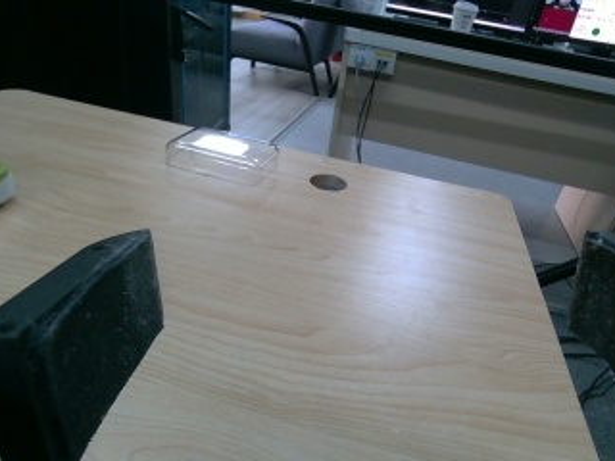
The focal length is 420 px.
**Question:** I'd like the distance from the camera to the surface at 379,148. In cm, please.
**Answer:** Maybe 141.0 centimetres.

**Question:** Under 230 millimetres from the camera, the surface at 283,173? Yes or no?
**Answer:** no

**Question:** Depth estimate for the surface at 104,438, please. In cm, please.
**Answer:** About 23.3 centimetres from the camera.

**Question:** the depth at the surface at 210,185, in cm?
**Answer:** It's 51.4 centimetres away.

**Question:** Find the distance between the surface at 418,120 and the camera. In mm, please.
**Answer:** 1253 millimetres, roughly.

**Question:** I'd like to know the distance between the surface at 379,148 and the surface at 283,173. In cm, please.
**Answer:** Estimated: 91.7 centimetres.

